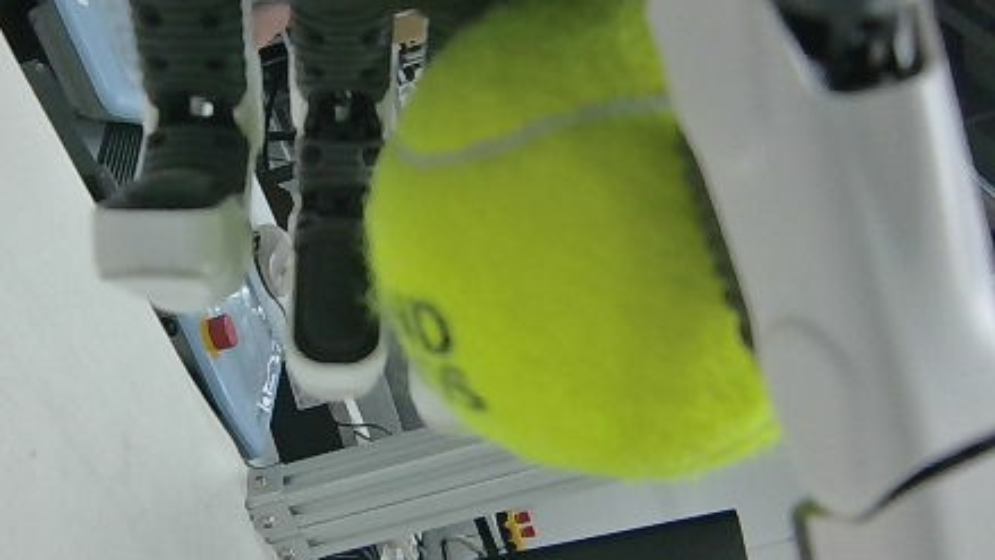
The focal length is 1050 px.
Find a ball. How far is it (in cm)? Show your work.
Pixel: (554, 293)
Edges: (474, 22), (609, 474)
Span in pixels = √((609 − 474)² + (474 − 22)²) = 472 px
Real span ≈ 4.7 cm
Depth = focal length × real span ÷ span in pixels = 1050 × 4.7 ÷ 472 = 10.5 cm
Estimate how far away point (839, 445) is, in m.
0.077
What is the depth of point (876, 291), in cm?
7.3
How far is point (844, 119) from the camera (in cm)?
7.2
